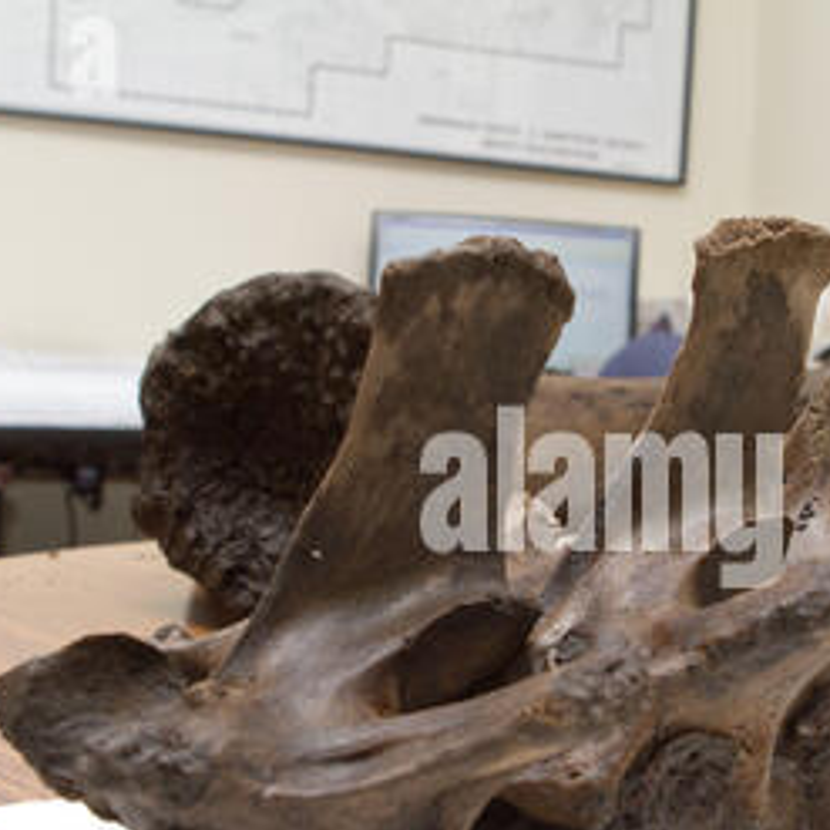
I'd like the distance from the camera to the computer monitor at (566, 243). In cm, please. Digits only. Answer: 417
